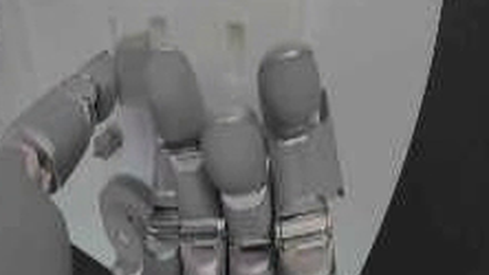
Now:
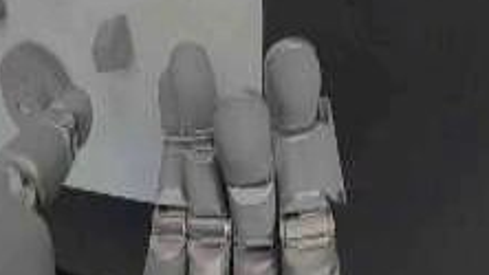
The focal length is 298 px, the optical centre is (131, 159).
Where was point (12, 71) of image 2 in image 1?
[119, 200]
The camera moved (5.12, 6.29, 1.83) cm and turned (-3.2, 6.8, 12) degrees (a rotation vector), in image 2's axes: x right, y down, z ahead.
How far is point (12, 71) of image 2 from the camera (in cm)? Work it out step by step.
In image 1: (119, 200)
Lens distortion: too large to triangulate
Estimated depth ≈ 18.8 cm
